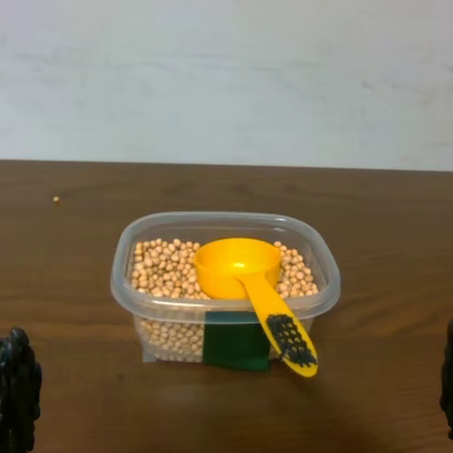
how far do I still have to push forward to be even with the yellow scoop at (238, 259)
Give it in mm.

201 mm.

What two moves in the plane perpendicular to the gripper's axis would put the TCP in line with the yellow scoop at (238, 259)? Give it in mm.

Right: 5 mm, down: 83 mm.

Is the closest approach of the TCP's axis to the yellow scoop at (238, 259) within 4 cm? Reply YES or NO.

NO.

